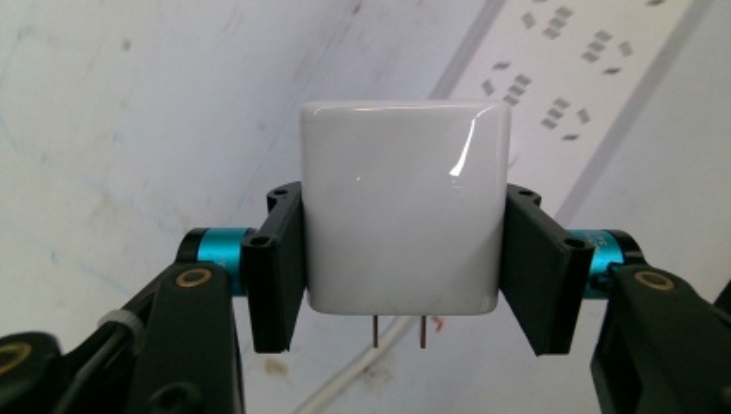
Suppose a laser rangefinder on the camera measures both. Which reflection returns later, the small white plastic charger block at (404, 159) or the long white power strip?
Answer:
The long white power strip.
With a horizontal ruler's zero at the left edge of the photo, which has the smaller reading, the long white power strip or the small white plastic charger block at (404, 159)?
Answer:
The small white plastic charger block.
Working up from the photo's lower edge, would the small white plastic charger block at (404, 159) be met sooner than the long white power strip?
Answer:
Yes.
Under the convention that brightness falls off with distance from the lens in a depth image, which object shows up more brightly, the long white power strip or the small white plastic charger block at (404, 159)?
Answer:
The small white plastic charger block.
If things can only be pushed leftward in the camera's view, which of the long white power strip or the small white plastic charger block at (404, 159) should be pushed to widen the gap between them?
Answer:
The small white plastic charger block.
